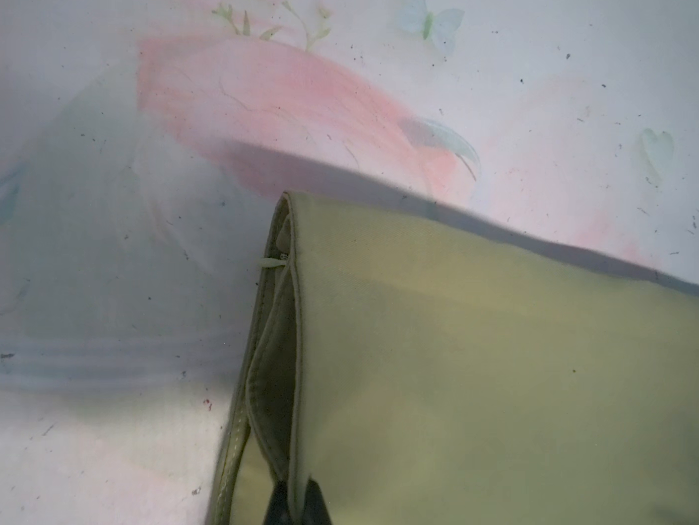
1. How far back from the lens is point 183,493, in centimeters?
12.3cm
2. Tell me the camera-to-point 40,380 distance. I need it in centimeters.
10.7cm
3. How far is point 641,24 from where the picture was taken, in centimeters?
29.9cm
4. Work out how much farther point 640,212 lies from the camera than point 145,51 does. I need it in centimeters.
13.5cm
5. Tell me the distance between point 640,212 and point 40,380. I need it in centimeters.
36.7cm
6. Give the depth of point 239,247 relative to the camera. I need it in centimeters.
14.7cm
